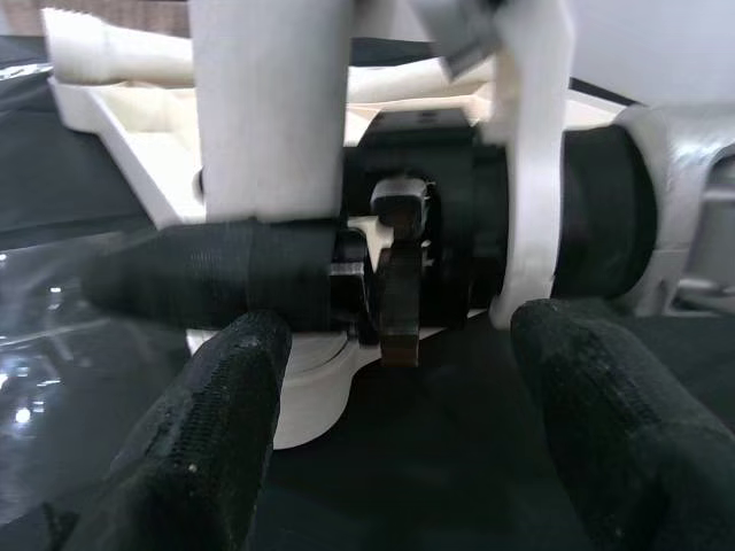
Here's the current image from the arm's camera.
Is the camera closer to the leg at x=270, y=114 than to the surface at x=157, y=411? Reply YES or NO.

NO

